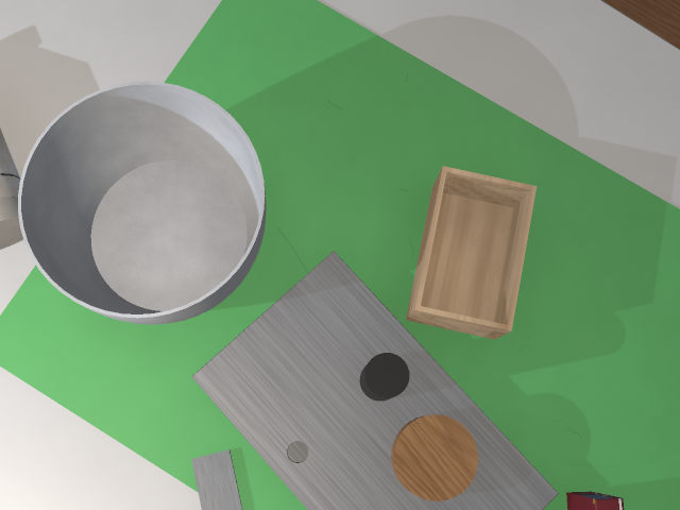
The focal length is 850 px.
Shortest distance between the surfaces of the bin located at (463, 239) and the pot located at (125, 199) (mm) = 102
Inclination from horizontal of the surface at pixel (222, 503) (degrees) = 0
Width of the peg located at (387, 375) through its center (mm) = 26
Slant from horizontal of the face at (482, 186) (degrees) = 90
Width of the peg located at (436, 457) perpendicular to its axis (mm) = 52
